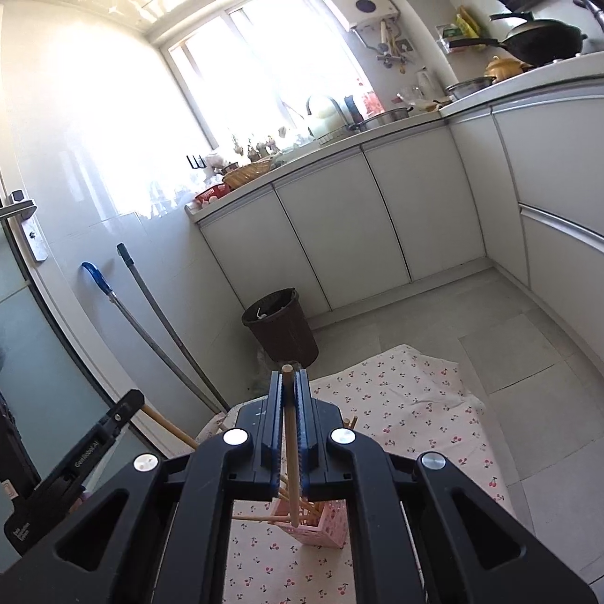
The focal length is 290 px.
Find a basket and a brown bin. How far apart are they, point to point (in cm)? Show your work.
Basket: pixel (243, 174), depth ≈ 120.3 cm
Brown bin: pixel (277, 322), depth ≈ 109.4 cm
Difference in the image plane ≈ 68.3 cm
Depth difference = 120.3 − 109.4 = 10.9 cm
Distance = √(difference in the image plane² + depth difference²) = √(68.3² + 10.9²) = 69.2 cm
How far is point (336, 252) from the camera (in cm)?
121.6
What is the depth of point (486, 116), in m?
0.574
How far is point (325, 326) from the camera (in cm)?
141.1
